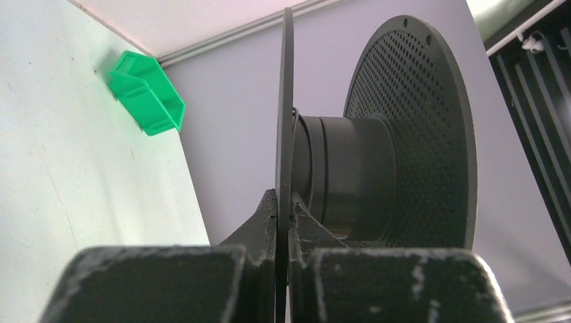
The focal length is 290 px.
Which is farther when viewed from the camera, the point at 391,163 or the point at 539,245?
the point at 539,245

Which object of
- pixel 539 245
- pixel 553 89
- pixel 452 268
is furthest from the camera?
pixel 553 89

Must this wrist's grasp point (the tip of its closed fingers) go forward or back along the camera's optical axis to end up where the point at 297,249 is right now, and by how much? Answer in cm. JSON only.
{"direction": "back", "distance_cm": 7.2}

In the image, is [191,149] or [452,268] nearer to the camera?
[452,268]

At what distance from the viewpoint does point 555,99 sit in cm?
210.4

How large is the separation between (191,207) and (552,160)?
2.71 m

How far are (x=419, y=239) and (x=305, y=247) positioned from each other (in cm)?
7.5

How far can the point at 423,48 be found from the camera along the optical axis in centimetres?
13.3

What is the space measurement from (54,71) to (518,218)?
1.12m

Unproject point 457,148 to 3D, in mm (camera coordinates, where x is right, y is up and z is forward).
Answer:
(64, 5, 109)

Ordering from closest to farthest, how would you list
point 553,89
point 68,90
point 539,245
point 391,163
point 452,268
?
point 452,268 → point 391,163 → point 68,90 → point 539,245 → point 553,89

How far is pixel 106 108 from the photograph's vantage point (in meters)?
0.58

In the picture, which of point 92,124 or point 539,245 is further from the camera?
point 539,245

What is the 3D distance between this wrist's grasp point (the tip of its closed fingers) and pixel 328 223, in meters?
0.03

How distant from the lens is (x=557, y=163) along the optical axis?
7.173ft

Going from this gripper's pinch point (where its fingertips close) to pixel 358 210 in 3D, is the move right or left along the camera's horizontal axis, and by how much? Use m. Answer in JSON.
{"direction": "right", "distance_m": 0.041}

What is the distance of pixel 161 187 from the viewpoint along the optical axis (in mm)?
688

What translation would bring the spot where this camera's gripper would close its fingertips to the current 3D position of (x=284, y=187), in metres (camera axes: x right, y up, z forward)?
(0.000, 0.010, -0.044)

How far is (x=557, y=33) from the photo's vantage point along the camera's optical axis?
6.464ft

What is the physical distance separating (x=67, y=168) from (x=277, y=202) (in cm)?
46.8

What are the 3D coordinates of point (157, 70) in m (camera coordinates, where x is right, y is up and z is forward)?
(-0.316, 0.221, 0.697)

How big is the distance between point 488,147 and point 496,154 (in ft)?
0.09

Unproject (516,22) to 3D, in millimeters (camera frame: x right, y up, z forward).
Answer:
(1672, 1017, 2094)

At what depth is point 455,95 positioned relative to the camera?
0.364 feet

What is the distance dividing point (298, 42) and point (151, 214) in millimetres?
652

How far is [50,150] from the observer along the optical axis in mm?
425

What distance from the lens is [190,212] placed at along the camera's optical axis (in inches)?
30.78
